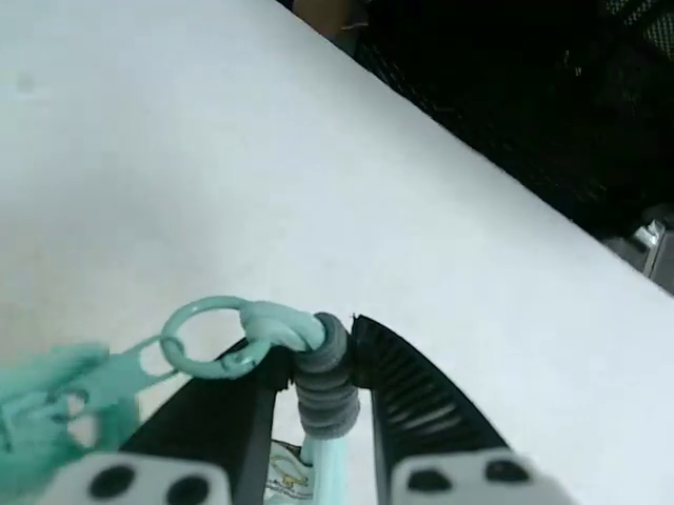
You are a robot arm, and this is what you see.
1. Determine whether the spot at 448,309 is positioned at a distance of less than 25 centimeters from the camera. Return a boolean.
False
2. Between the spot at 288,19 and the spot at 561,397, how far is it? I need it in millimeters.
Around 386 millimeters, point to point.
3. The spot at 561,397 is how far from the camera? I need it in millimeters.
That's 353 millimeters.
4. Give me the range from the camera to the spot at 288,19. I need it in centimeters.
Approximately 42.4 centimeters.
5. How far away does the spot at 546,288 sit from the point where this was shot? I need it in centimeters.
The spot at 546,288 sits about 38.5 centimeters away.
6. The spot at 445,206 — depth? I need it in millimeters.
Depth: 389 millimeters.
